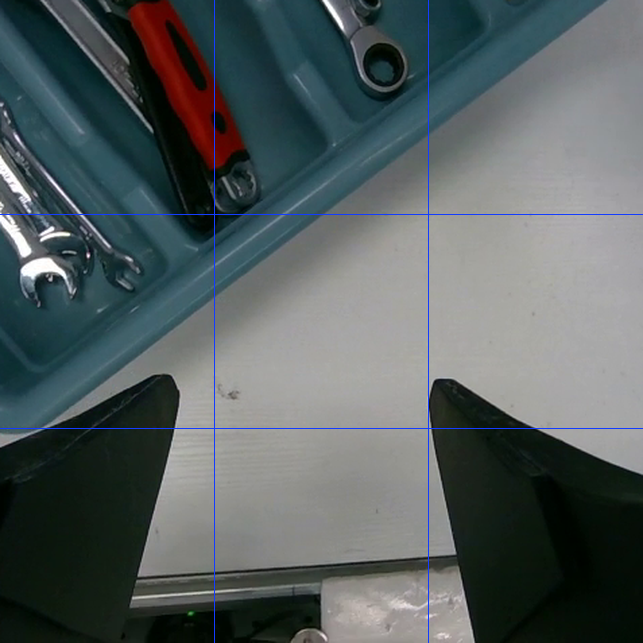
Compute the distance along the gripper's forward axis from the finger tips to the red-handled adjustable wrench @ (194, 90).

0.221m.

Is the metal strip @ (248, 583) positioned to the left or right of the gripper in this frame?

Left.

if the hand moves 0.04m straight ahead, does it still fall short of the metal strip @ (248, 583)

No.

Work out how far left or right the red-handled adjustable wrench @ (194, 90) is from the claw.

Left 0.071m.

